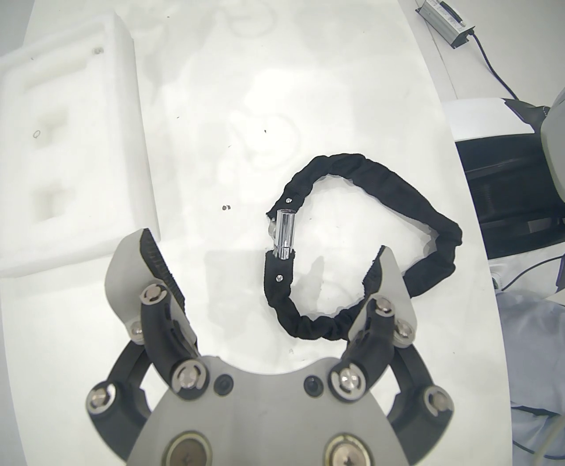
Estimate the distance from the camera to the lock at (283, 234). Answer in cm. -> The lock at (283, 234) sits about 20.3 cm away.
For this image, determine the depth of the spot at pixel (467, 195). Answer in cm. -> I'd estimate 23.8 cm.
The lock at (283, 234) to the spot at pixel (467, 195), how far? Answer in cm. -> Estimated: 22.9 cm.
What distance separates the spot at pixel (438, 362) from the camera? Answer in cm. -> Looks like 21.3 cm.
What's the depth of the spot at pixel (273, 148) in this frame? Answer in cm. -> I'd estimate 25.1 cm.
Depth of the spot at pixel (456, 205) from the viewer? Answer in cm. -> The depth is 23.7 cm.
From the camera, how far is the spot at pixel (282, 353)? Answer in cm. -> Around 21.9 cm.
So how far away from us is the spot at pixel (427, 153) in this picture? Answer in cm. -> 24.7 cm, roughly.
